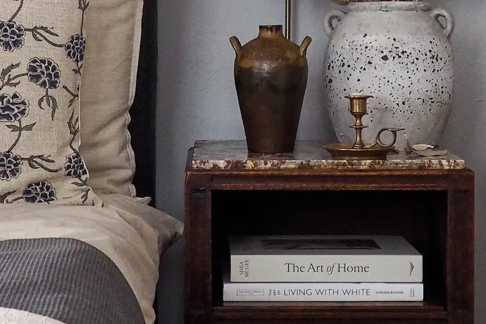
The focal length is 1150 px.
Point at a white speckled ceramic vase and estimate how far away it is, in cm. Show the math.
Pixel: (390, 68)
Edges: (363, 2), (423, 142)
Span in the image = sqrt((423 - 363)^2 + (142 - 2)^2) = 152 px
Real span: about 22.4 cm
Distance = focal length * real span / span in the image = 1150 * 22.4 / 152 = 169.5 cm
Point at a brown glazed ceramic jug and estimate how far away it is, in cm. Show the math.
Pixel: (270, 88)
Edges: (270, 153), (272, 24)
Span in the image = sqrt((272 - 270)^2 + (153 - 24)^2) = 129 px
Real span: about 18.1 cm
Distance = focal length * real span / span in the image = 1150 * 18.1 / 129 = 161.4 cm
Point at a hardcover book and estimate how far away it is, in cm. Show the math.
Pixel: (321, 292)
Edges: (221, 292), (420, 292)
Span in the image = 420 - 221 = 199 px
Real span: about 27.0 cm
Distance = focal length * real span / span in the image = 1150 * 27.0 / 199 = 156.0 cm
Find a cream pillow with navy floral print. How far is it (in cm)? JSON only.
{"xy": [7, 50], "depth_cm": 153.2}
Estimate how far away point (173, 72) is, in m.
1.944
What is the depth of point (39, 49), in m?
1.543
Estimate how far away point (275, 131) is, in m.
1.630
